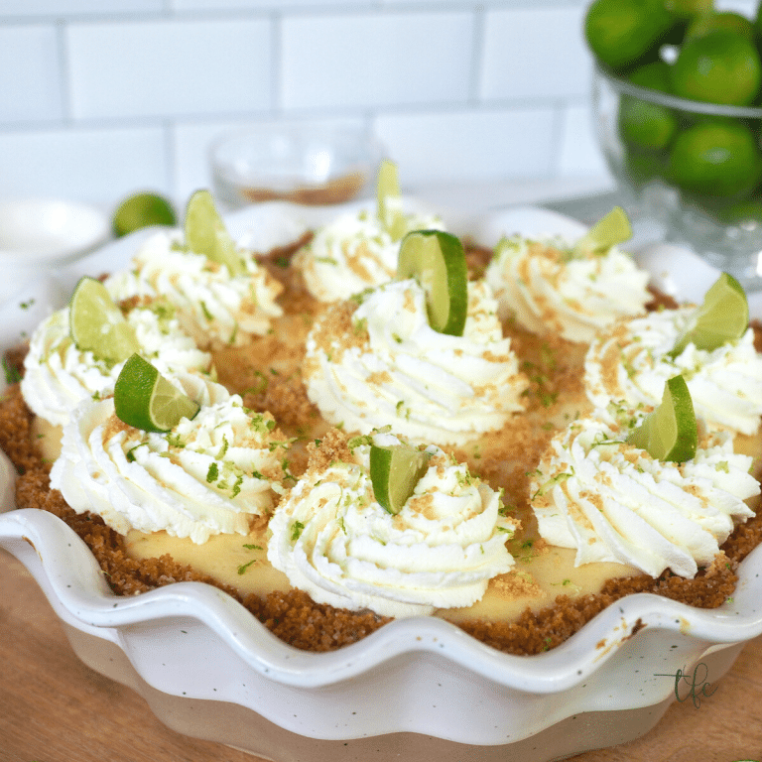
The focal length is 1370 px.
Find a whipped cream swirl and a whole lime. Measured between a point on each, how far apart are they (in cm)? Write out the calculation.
Whipped cream swirl: at (387, 543), depth ~ 45.3 cm
Whole lime: at (646, 112), depth ~ 64.8 cm
Gap in the image plane ~ 21.9 cm
Depth gap = 64.8 - 45.3 = 19.5 cm
Distance = sqrt(gap in the image plane**2 + depth gap**2) = sqrt(21.9**2 + 19.5**2) = 29.3 cm
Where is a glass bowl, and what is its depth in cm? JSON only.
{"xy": [295, 163], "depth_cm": 80.2}
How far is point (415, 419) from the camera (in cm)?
53.2
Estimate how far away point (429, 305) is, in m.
0.55
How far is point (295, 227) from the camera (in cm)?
69.0
